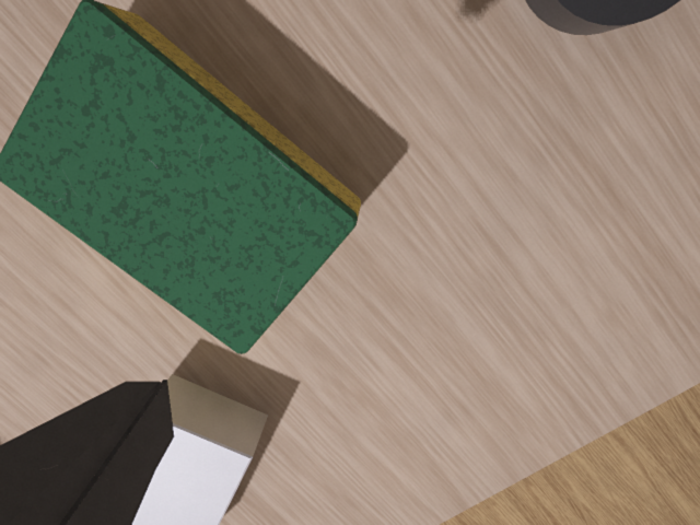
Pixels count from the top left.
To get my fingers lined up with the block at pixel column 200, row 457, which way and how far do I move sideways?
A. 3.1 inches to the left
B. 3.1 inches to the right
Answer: A.
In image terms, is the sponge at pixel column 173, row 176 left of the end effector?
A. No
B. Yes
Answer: B.
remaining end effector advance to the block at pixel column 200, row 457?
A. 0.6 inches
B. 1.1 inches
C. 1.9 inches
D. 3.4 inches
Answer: D.
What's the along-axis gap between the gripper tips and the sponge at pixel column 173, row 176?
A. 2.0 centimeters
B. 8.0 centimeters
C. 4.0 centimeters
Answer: B.
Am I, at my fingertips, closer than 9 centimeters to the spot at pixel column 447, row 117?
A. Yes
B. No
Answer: B.
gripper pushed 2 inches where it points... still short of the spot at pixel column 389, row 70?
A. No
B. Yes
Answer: B.
